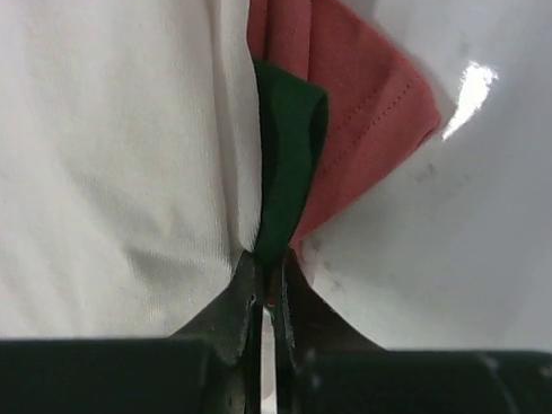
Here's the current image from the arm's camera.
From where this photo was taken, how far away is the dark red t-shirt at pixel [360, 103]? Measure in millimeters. 124
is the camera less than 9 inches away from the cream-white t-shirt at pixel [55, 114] Yes
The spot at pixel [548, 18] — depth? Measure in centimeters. 10
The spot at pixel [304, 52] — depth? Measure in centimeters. 12
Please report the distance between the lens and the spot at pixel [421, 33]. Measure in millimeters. 113
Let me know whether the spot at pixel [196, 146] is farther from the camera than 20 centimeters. No
